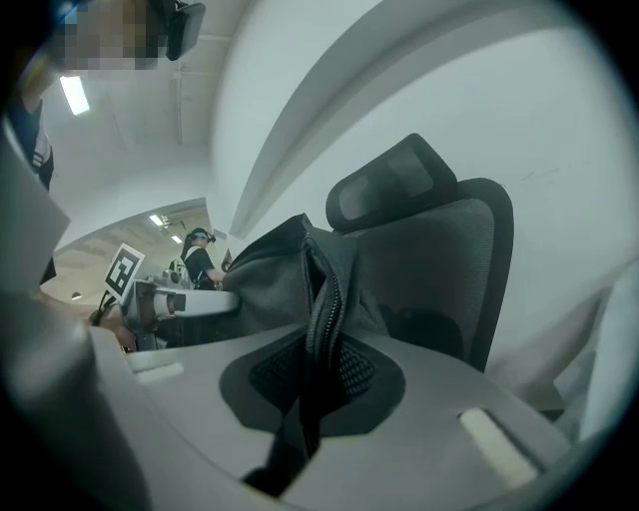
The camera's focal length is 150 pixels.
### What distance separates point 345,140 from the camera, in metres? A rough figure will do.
About 0.47m

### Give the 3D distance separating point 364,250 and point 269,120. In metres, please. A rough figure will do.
About 0.67m

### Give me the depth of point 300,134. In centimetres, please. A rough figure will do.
About 60cm

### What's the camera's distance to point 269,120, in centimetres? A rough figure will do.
About 51cm

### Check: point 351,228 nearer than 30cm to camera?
No

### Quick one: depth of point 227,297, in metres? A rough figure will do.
About 0.16m

